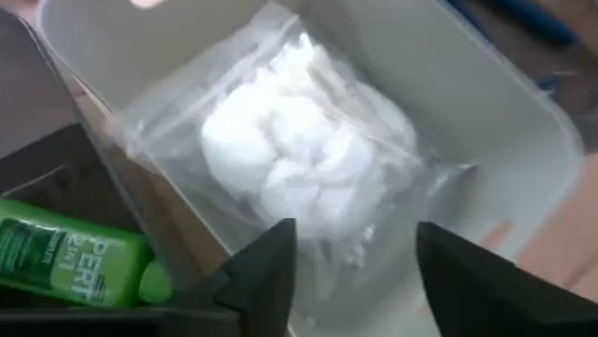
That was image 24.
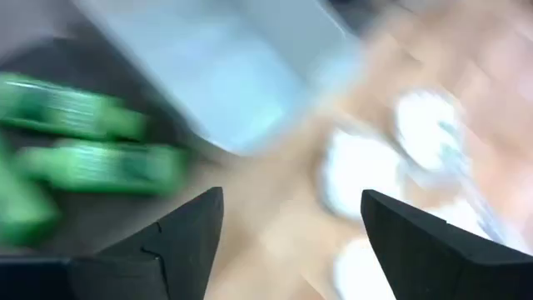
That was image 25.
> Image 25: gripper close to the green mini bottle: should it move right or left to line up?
Left
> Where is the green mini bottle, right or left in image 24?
Left
